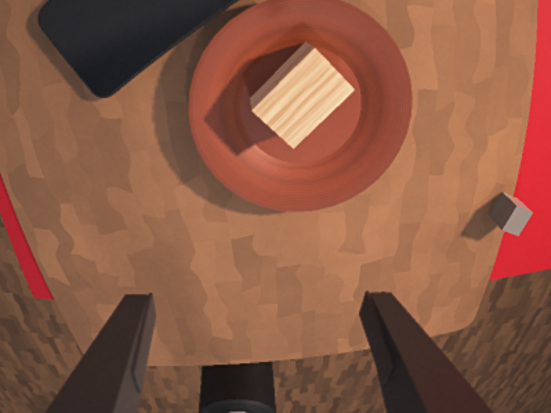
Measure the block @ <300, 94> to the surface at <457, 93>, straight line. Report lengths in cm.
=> 12.5 cm.
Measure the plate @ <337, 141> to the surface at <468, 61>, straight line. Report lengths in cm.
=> 11.2 cm.
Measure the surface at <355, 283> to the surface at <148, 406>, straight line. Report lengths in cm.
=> 216.0 cm.
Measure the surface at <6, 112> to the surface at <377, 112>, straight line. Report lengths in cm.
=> 25.8 cm.
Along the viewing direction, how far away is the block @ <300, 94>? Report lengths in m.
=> 0.209 m.
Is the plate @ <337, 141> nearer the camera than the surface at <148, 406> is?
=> Yes.
